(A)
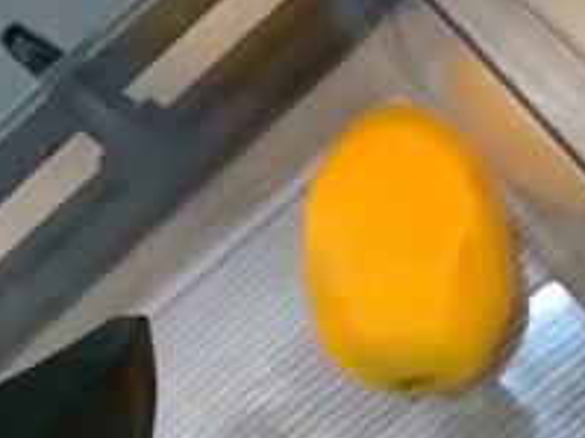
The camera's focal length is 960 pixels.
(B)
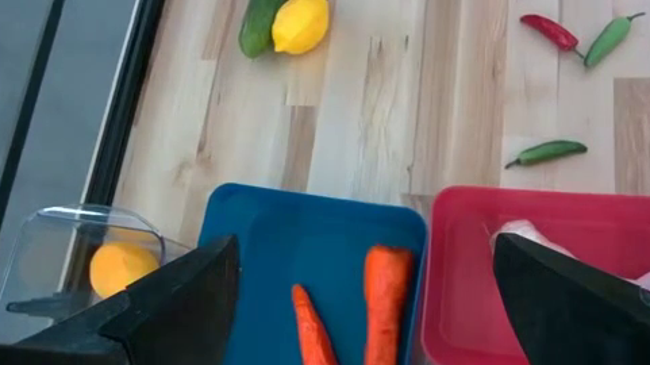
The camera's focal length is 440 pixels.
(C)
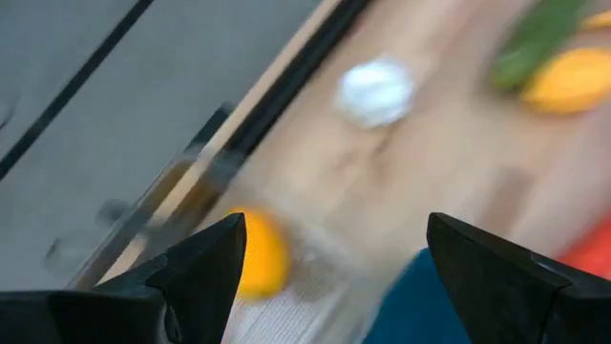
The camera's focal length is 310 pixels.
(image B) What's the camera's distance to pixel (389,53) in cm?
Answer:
The camera is 43.9 cm from pixel (389,53).
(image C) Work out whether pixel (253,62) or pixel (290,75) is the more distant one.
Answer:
Pixel (253,62) lies farther out.
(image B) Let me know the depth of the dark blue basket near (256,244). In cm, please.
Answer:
The dark blue basket near (256,244) sits about 42.5 cm away.
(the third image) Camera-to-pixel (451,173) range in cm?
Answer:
27.4 cm from the camera.
